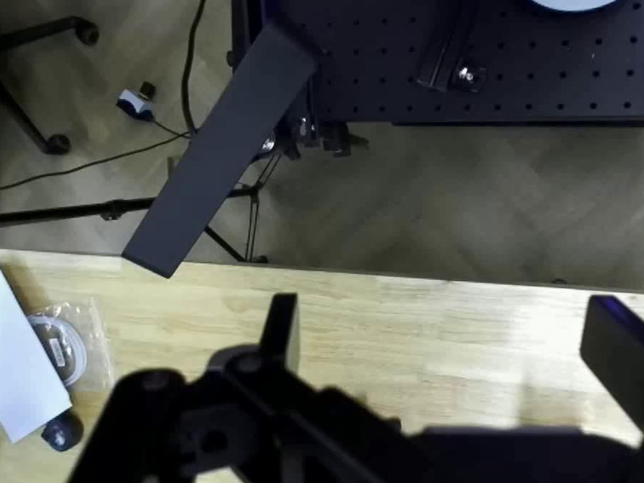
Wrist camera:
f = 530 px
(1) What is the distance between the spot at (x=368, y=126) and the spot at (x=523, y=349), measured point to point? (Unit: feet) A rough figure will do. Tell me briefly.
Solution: ~3 ft
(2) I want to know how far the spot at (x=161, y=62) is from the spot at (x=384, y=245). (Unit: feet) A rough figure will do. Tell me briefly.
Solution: The distance is about 3 ft.
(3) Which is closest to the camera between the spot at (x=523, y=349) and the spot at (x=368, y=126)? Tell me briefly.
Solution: I'd say the spot at (x=523, y=349).
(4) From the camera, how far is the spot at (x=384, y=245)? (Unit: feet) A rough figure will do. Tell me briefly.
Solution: Roughly 5 ft from the viewpoint.
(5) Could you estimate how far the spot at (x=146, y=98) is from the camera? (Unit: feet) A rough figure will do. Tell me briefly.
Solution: The camera is 6 ft from the spot at (x=146, y=98).
